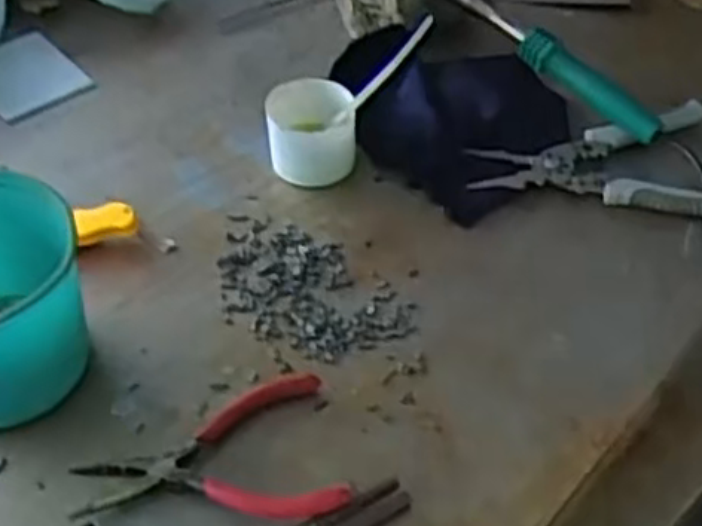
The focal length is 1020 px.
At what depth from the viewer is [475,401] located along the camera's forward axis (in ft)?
2.033

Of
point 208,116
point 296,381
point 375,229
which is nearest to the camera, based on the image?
point 296,381

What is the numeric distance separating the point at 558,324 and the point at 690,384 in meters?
0.090

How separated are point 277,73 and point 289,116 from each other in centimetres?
9.6

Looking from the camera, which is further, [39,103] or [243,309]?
[39,103]

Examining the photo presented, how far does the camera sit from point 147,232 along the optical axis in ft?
2.380

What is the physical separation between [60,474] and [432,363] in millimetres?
229

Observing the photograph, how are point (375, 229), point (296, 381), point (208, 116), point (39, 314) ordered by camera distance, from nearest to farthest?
1. point (39, 314)
2. point (296, 381)
3. point (375, 229)
4. point (208, 116)

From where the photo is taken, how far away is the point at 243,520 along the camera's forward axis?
0.561 meters

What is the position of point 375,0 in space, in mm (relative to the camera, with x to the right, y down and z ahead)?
(21, -222, 864)

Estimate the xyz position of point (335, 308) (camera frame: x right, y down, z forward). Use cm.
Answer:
(-1.0, 3.0, 67.2)

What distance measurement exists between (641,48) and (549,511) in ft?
1.605

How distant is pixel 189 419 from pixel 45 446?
3.28 inches

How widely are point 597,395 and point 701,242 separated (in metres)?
0.163

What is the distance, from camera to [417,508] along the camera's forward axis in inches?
22.27

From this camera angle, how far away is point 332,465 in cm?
58.5

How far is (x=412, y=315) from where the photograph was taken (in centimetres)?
66.8

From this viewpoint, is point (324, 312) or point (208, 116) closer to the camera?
point (324, 312)

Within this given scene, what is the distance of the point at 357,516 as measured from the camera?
0.555 m

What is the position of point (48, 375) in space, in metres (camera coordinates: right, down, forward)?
(-0.173, 0.064, 0.591)

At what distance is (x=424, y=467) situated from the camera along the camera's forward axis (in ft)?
1.925

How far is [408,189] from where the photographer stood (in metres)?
0.758

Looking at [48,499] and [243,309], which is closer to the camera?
[48,499]
